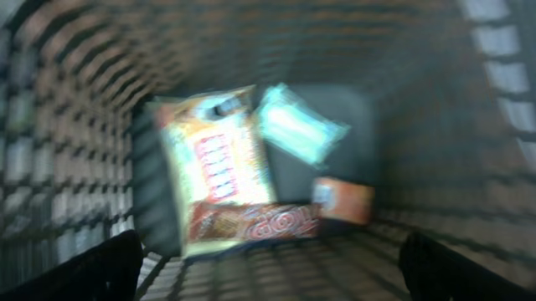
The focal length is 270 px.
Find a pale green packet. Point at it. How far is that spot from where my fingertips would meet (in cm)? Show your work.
Where the fingertips would meet: at (267, 246), depth ≈ 9.5 cm
Pale green packet: at (296, 129), depth ≈ 39.5 cm
Forward = object depth - fingertip depth = 39.5 - 9.5 = 30.0 cm
Right of the fingertips ≈ 4.0 cm
Down from the fingertips ≈ -6.5 cm
Distance = sqrt(forward^2 + right^2 + down^2) = sqrt(30.0^2 + 4.0^2 + (-6.5)^2) = 31.0 cm
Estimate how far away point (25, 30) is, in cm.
20.2
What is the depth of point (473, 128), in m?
0.27
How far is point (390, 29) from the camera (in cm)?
30.6
